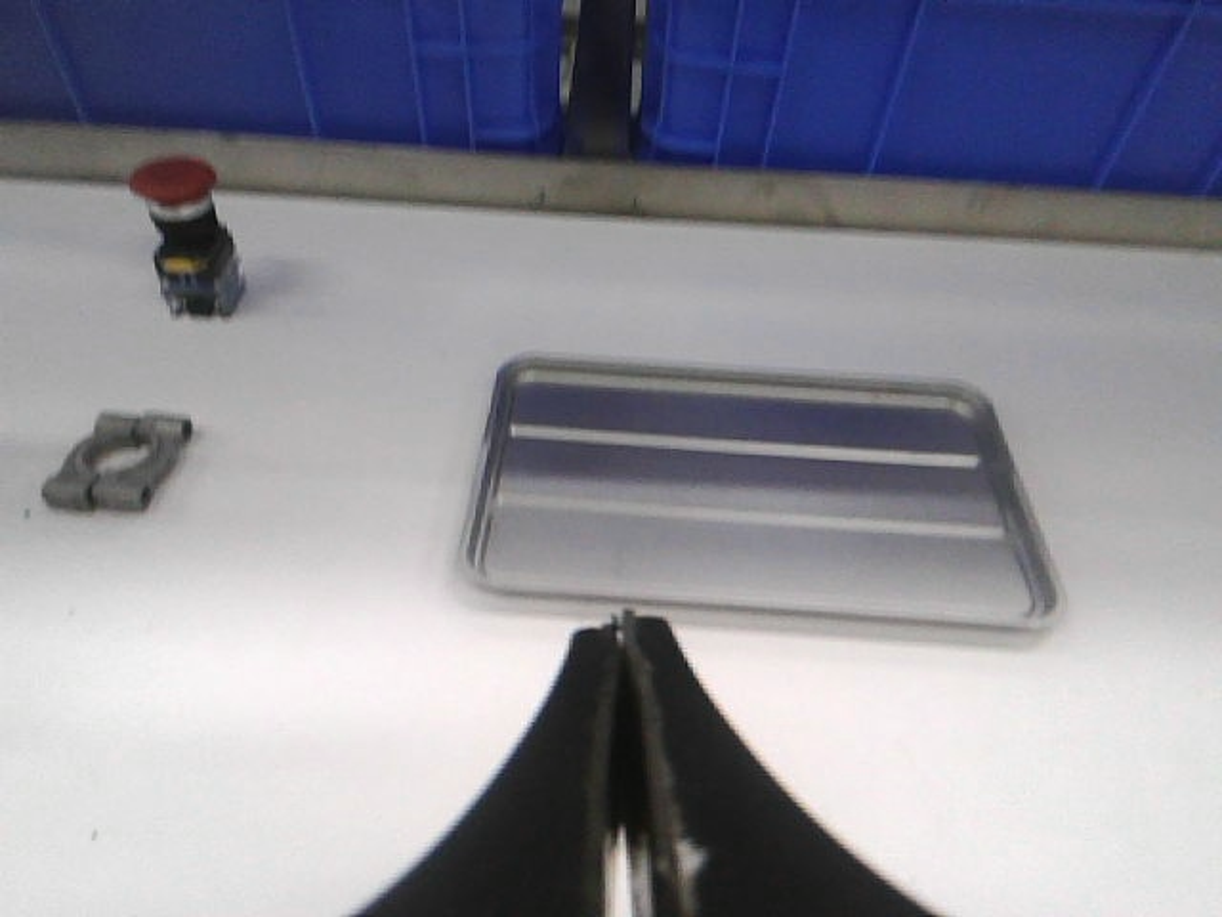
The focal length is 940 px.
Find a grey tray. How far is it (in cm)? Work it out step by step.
Position in the image: (642, 486)
Edge pixels: (480, 474), (1028, 509)
Size in pixels = sqrt((1028 - 480)^2 + (509 - 474)^2) = 549 px
Physical size ≈ 23.5 cm
Distance = focal length * physical size / size in pixels = 940 * 23.5 / 549 = 40.2 cm
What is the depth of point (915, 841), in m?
0.303
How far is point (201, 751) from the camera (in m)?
0.313
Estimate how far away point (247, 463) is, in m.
0.409
